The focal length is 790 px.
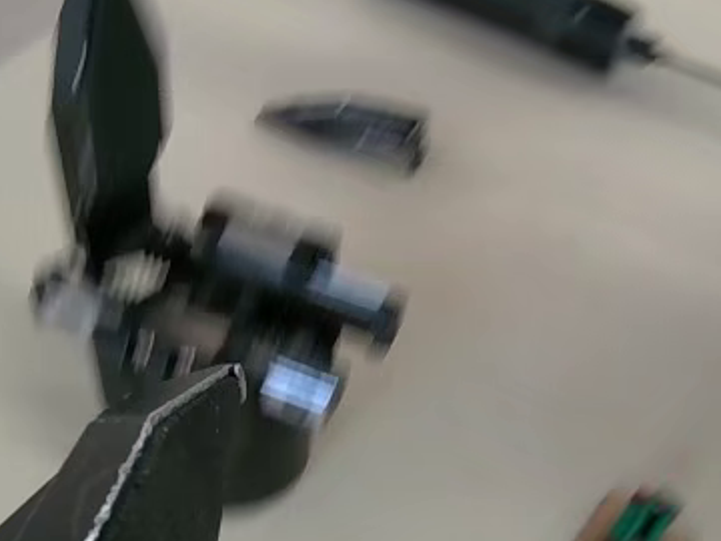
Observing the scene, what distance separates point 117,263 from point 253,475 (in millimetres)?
67

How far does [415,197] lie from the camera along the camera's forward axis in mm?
347

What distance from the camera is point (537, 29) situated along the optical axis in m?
0.459

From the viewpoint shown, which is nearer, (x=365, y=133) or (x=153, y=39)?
(x=153, y=39)

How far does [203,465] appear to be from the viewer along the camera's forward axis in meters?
0.087

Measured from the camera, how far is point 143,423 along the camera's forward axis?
0.077 m

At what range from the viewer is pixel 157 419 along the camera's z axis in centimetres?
7.8

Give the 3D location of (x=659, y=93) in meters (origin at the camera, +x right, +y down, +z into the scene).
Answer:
(0.169, -0.101, 0.443)

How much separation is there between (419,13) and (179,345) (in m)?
0.359

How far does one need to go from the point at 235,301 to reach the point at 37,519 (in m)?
0.127

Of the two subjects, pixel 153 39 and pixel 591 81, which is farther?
pixel 591 81

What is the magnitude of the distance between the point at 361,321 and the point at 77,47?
0.082 m

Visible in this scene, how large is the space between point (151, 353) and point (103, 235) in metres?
0.030

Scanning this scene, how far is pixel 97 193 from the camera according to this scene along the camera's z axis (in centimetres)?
18.7

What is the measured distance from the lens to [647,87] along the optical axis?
17.65 inches

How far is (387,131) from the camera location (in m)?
0.361

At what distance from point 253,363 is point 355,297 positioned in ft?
0.100

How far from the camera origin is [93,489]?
69 mm

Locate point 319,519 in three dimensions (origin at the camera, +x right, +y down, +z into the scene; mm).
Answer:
(-12, 70, 221)

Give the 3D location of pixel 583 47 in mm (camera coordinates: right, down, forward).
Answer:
(125, -125, 445)
